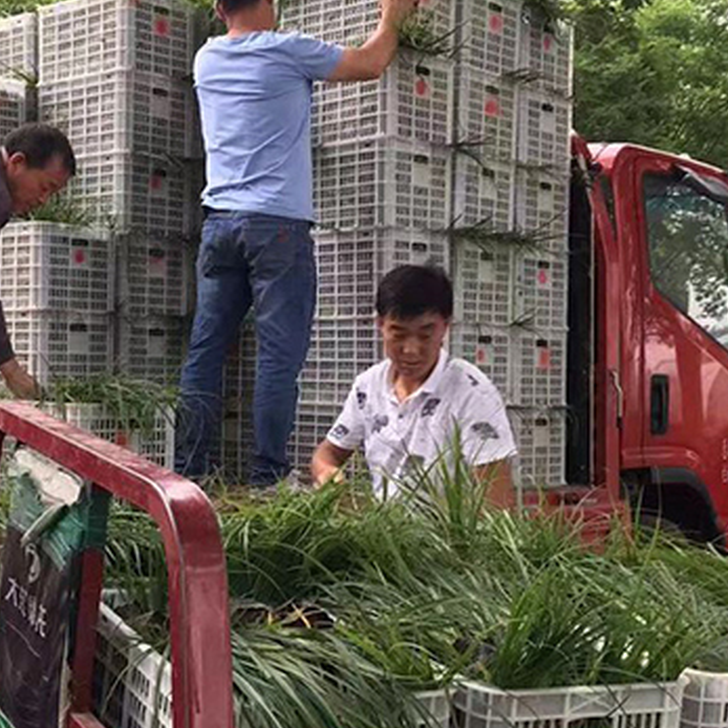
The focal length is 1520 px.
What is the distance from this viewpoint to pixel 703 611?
304 cm

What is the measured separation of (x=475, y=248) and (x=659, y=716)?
4156 millimetres

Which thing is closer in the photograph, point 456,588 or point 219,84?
point 456,588

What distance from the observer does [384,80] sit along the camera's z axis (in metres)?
6.26

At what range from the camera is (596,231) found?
7188 mm

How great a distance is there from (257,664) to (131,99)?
4.61m

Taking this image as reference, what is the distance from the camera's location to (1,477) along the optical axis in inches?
131

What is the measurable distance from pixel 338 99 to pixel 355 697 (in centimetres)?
444

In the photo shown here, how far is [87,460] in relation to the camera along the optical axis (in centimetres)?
231

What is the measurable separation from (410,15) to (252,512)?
12.0ft

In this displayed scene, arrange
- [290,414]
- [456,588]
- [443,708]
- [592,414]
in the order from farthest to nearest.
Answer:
1. [592,414]
2. [290,414]
3. [456,588]
4. [443,708]

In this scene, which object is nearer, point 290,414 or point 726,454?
point 290,414

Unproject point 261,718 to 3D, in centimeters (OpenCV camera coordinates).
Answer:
(-15, 51, 224)

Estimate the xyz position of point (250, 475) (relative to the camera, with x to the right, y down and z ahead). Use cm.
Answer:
(-45, 43, 597)

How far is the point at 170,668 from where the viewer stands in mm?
2012

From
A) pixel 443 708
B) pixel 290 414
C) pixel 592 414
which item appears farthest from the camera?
pixel 592 414

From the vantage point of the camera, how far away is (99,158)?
263 inches

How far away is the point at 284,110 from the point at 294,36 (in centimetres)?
28

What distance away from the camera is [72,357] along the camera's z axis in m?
6.37

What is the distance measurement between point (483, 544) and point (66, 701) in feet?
3.59

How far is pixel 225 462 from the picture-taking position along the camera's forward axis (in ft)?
22.2

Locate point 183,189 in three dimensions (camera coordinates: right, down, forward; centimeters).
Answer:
(-83, -80, 689)

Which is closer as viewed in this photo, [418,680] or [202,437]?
[418,680]
